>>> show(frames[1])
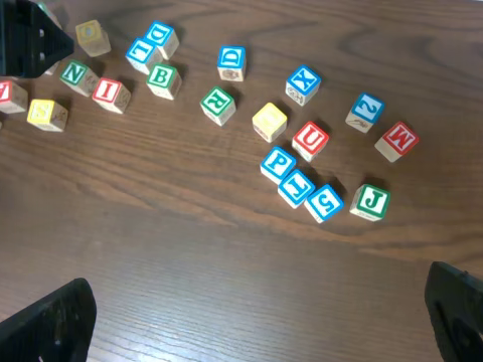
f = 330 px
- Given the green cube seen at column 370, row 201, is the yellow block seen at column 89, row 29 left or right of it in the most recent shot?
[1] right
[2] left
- [2]
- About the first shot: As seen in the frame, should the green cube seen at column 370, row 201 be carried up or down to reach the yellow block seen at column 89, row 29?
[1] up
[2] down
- [1]
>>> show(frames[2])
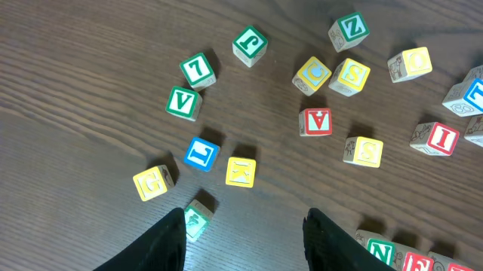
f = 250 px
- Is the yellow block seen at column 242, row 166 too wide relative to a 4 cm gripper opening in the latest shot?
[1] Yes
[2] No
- [2]
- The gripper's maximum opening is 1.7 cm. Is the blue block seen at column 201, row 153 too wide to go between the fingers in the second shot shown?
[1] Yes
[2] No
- [1]
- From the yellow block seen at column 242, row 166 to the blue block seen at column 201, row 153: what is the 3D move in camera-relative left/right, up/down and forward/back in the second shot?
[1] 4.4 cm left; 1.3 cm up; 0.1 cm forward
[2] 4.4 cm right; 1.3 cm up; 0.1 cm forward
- [1]
